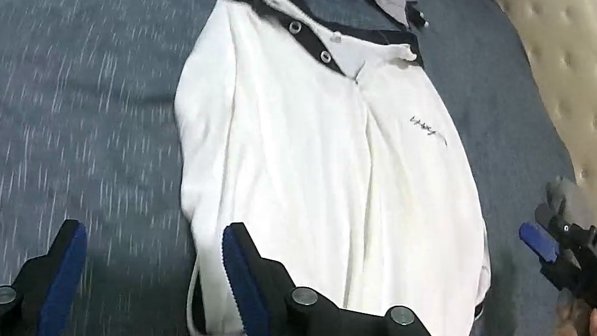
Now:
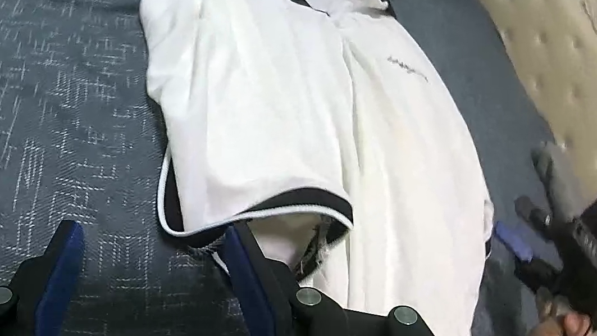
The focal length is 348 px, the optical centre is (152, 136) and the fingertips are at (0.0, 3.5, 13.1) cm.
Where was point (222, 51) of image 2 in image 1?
[251, 158]
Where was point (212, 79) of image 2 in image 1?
[239, 194]
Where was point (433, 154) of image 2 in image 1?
[439, 224]
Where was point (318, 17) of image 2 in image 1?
[346, 86]
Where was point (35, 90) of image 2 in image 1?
[80, 201]
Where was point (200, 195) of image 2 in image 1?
[221, 306]
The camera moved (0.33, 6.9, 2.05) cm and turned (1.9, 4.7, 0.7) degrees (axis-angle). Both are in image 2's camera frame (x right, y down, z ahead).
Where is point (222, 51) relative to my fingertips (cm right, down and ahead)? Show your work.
In image 1: (251, 158)
Lens distortion: small
Without the rotation = (251, 158) rotated by (-1.9, -4.7, -0.7) degrees = (221, 168)
Shift in y = 168 − 51 = 117 px
Pixels from centre = 168 − 136 = 32 px
Depth = (focal length × move down − pixels from centre × move ahead) / shift = (348 × 6.9 − 32 × 2.05) / 117 = (2401.2 − 65.6) / 117 = 2335.6 / 117 = 20.0 cm
Right of the camera ≈ 4.1 cm
Down from the camera ≈ -5.0 cm
Offset = (right, down, depth) − fingertips = (4.1, -5.0, 20.0) − (0.0, 3.5, 13.1) = (4.1, -8.5, 6.9) cm
Between the fingers? no
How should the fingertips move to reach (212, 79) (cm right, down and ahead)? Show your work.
In image 1: (239, 194)
Lens distortion: small
Without the rotation = (239, 194) rotated by (-1.9, -4.7, -0.7) degrees = (210, 204)
Shift in y = 204 − 79 = 125 px
Pixels from centre = 204 − 136 = 68 px
Depth = (focal length × move down − pixels from centre × move ahead) / shift = (348 × 6.9 − 68 × 2.05) / 125 = (2401.2 − 139.4) / 125 = 2261.8 / 125 = 18.1 cm
Right of the camera = (x − centre x) × depth / focal length = (212 − 152) × 18.1 / 348 = 3.1 cm
Down from the camera = (y − centre y) × depth / focal length = (79 − 136) × 18.1 / 348 = -3.0 cm
Offset = (right, down, depth) − fingertips = (3.1, -3.0, 18.1) − (0.0, 3.5, 13.1) = (3.1, -6.5, 5.0) cm
Between the fingers? no
